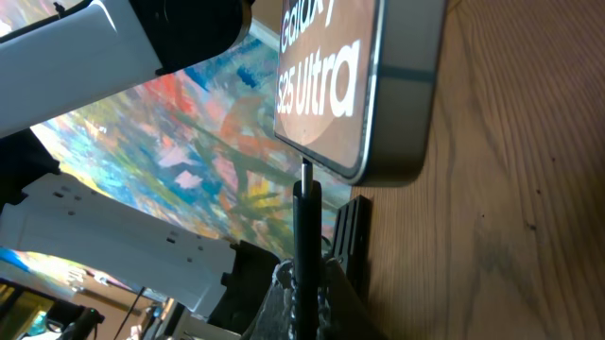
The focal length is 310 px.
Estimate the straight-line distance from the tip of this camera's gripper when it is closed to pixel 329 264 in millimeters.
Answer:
16

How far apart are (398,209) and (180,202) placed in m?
1.220

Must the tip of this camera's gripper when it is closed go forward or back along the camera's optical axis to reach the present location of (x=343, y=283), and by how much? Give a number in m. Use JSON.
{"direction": "back", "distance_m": 0.021}

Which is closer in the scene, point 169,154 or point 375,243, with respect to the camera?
point 375,243

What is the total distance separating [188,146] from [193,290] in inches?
35.21

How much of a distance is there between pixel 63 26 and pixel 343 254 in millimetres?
375

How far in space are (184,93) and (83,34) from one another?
0.778 m

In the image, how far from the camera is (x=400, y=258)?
358mm

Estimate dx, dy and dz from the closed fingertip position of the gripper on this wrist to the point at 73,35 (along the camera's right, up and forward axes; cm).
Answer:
(-14.3, 11.9, 9.7)

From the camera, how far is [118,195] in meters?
1.510

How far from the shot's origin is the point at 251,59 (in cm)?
78.5

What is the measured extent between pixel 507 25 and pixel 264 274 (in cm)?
44.3

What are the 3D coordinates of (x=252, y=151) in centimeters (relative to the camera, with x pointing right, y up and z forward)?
(-15.8, 5.7, 104.5)

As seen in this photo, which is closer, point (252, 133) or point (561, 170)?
point (561, 170)

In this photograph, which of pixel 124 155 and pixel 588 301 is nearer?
pixel 588 301

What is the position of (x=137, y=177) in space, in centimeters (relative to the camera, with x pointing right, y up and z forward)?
(-71.0, -3.8, 133.9)

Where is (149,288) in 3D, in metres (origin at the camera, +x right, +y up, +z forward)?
(-0.137, -0.110, 0.279)

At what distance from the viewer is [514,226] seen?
25.6 centimetres

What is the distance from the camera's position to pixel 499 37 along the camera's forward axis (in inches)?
15.84

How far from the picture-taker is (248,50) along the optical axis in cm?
76.9

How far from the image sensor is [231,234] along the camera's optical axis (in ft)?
4.984

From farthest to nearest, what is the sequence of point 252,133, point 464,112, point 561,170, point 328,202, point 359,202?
1. point 328,202
2. point 252,133
3. point 359,202
4. point 464,112
5. point 561,170

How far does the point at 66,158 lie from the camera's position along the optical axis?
54.56 inches

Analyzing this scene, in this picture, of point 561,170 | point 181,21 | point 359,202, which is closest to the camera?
point 181,21

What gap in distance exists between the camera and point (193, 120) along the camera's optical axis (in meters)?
1.003

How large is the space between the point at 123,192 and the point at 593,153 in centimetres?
164.0

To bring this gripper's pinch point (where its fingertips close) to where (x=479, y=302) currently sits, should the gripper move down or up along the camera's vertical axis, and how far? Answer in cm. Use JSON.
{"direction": "down", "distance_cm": 7.5}
